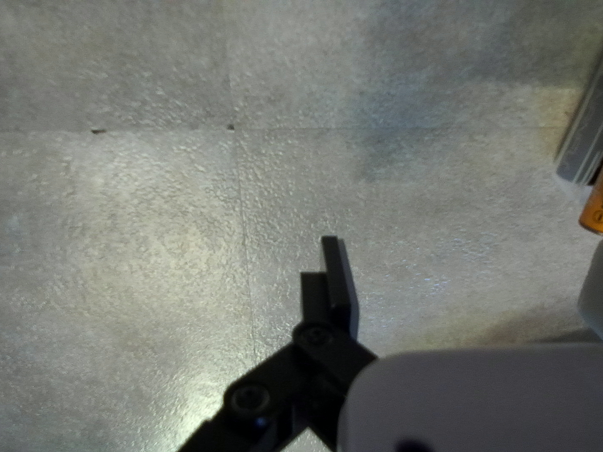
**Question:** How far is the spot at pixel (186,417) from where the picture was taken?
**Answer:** 10.5 in

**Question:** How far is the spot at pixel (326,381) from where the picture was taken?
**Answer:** 3.8 in

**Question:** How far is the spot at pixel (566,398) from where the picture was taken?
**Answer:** 2.8 in

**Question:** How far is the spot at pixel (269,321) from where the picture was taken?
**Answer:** 8.7 in

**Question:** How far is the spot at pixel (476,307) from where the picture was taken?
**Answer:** 8.4 in

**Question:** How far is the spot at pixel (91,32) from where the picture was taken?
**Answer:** 6.0 in

